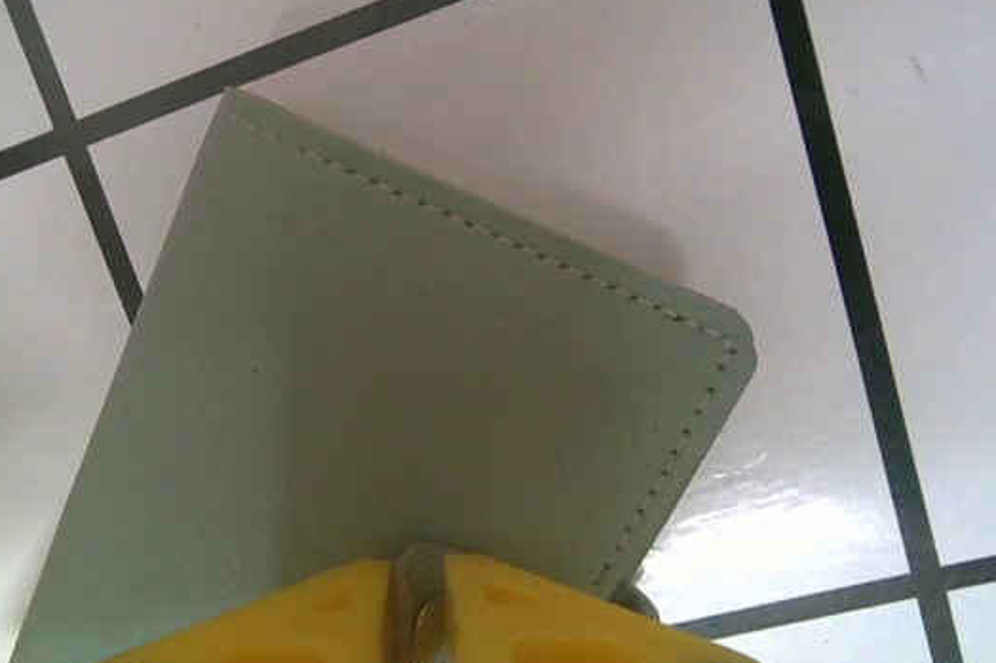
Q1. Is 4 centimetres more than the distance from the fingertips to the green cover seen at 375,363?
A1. Yes

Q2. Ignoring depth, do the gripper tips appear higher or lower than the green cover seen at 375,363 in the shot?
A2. Lower

